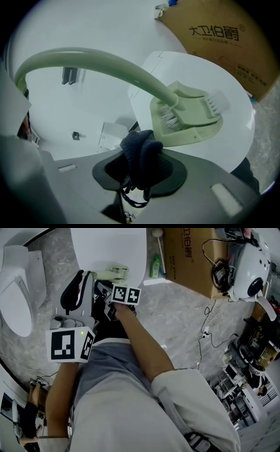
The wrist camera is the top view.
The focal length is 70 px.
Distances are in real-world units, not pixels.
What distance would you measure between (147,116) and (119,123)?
87.2cm

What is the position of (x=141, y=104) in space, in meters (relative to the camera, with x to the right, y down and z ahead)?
(0.005, -0.054, 0.365)

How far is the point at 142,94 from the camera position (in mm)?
373

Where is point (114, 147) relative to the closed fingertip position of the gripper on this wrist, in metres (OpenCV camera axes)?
(-0.264, 0.307, 0.530)

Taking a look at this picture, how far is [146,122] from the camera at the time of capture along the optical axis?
298 mm

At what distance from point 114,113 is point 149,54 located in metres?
0.81

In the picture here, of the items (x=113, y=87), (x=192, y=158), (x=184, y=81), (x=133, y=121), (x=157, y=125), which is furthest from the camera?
(x=133, y=121)

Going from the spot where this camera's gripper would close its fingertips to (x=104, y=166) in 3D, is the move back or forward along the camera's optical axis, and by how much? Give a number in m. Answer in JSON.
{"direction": "back", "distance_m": 0.058}

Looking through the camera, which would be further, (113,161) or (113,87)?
(113,87)

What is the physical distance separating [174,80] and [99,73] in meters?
0.63

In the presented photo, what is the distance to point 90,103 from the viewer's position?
68.1 centimetres

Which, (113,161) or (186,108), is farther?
(186,108)

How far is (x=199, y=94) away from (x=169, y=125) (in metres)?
0.09

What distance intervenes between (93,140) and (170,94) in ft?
5.75

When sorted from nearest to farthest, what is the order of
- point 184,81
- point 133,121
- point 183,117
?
point 183,117, point 184,81, point 133,121

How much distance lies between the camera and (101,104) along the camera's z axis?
73.8 cm

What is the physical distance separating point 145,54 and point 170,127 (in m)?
0.69

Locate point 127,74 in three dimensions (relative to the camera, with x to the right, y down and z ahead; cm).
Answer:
(-1.0, -2.9, 4.5)

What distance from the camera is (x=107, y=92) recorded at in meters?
0.66

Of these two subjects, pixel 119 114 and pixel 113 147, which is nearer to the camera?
pixel 113 147

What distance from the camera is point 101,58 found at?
3.3 centimetres

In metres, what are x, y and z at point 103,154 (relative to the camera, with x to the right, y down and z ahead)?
(-0.047, 0.051, 0.070)

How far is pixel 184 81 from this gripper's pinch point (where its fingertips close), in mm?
240

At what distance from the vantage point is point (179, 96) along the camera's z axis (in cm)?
9.5

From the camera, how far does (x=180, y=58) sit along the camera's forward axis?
20.3 cm

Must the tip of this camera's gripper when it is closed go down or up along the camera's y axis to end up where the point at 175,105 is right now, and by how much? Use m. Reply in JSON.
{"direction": "up", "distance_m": 0.064}

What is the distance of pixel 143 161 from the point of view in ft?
0.25
